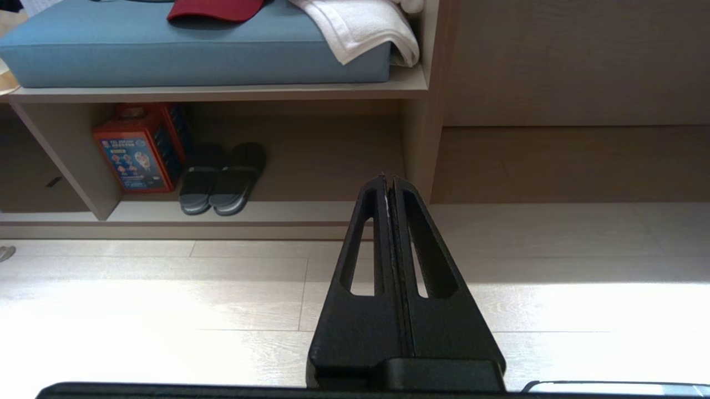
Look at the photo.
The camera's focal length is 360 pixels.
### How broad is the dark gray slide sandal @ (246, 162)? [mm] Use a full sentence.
The estimated width of the dark gray slide sandal @ (246, 162) is 101 mm.

